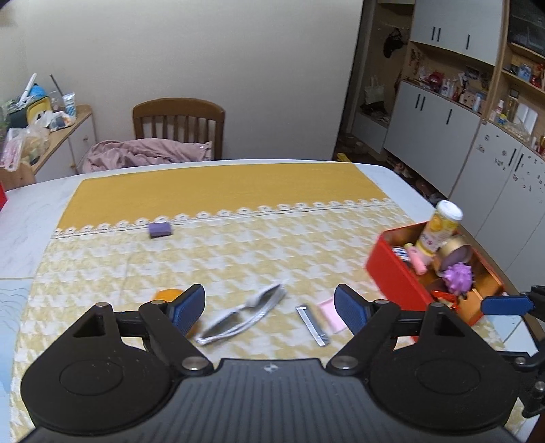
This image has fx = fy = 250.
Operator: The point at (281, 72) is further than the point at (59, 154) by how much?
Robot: Roughly 463 mm.
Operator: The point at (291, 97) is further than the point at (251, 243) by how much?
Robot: Roughly 786 mm.
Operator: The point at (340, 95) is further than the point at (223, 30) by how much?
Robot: Roughly 371 mm.
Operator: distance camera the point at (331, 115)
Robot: Roughly 1293 mm.
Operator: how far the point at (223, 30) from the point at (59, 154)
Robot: Roughly 827 mm.
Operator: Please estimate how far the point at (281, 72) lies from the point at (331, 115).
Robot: Roughly 391 mm.
